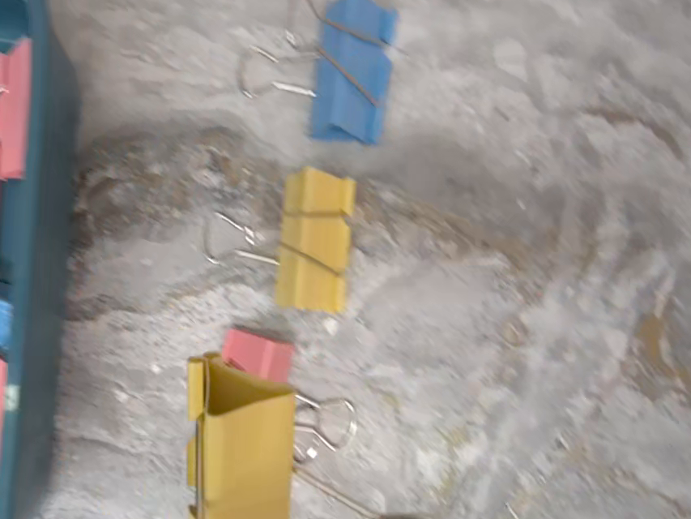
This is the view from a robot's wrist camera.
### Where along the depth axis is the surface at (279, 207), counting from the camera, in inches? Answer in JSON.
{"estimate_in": 9.3}

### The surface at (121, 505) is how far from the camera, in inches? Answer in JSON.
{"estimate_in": 8.5}

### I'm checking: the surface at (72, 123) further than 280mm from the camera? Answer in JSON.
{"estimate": false}

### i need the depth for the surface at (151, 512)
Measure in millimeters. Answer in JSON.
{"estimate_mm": 216}

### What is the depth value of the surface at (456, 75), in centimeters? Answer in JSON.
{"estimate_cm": 24.9}

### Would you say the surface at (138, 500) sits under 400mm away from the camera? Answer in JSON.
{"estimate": true}

